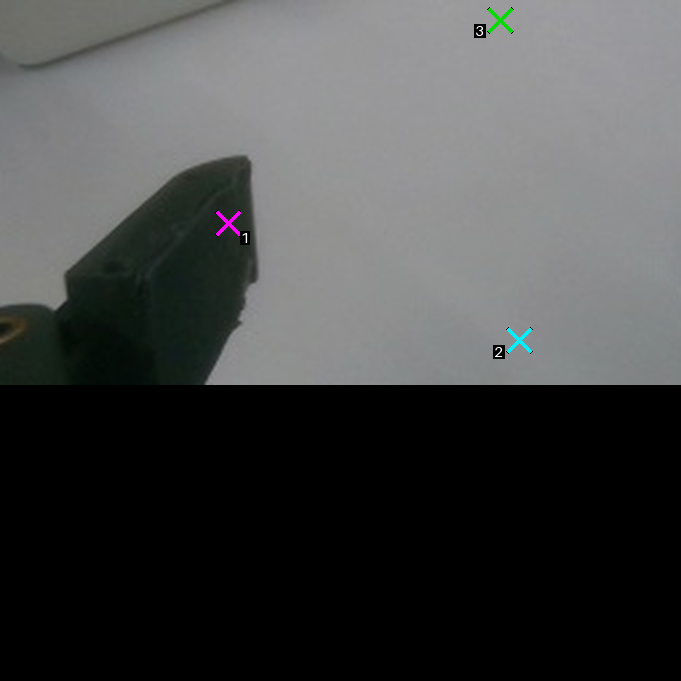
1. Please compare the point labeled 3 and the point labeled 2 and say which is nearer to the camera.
the point labeled 2
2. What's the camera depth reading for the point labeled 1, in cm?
roughly 8.4 cm
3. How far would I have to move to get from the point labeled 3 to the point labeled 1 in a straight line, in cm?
roughly 31.8 cm
